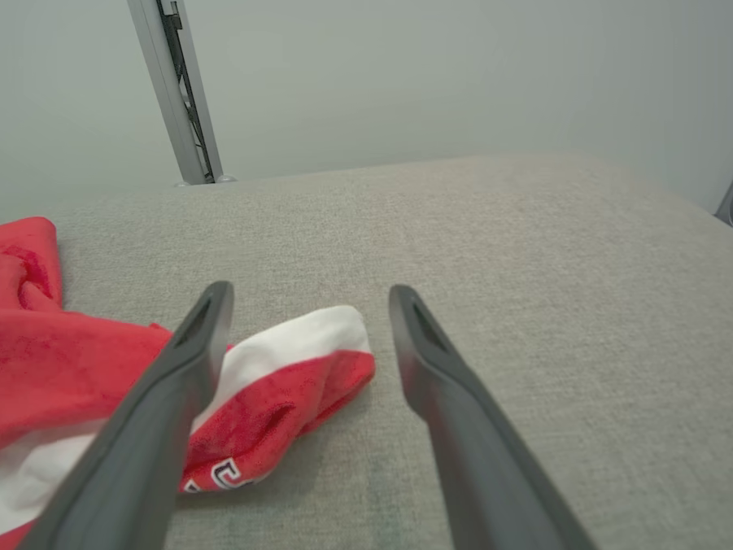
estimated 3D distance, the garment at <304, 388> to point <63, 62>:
0.672 meters
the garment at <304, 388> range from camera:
0.121 meters
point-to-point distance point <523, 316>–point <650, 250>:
0.112 meters
